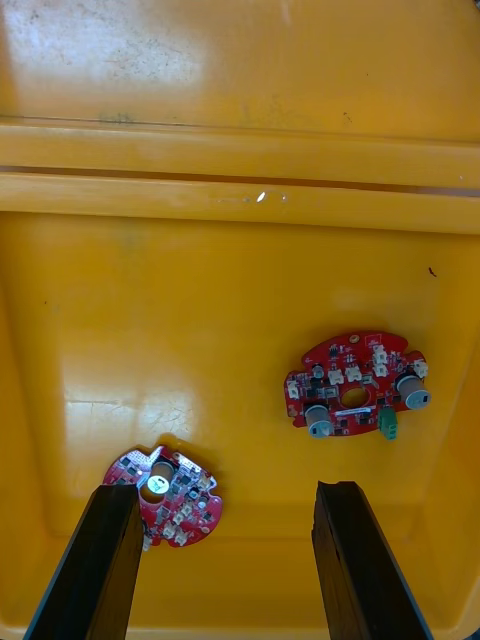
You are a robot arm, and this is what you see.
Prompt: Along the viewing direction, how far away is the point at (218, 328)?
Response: 9.7 inches

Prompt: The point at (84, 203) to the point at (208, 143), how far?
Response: 3.0 inches

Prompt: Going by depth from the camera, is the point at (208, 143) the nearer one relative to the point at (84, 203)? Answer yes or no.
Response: no

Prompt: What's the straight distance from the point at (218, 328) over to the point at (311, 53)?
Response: 6.1 inches

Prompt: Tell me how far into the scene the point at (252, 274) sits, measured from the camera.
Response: 9.1 inches

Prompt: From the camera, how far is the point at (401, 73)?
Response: 7.7 inches

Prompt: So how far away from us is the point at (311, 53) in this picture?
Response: 7.5 inches

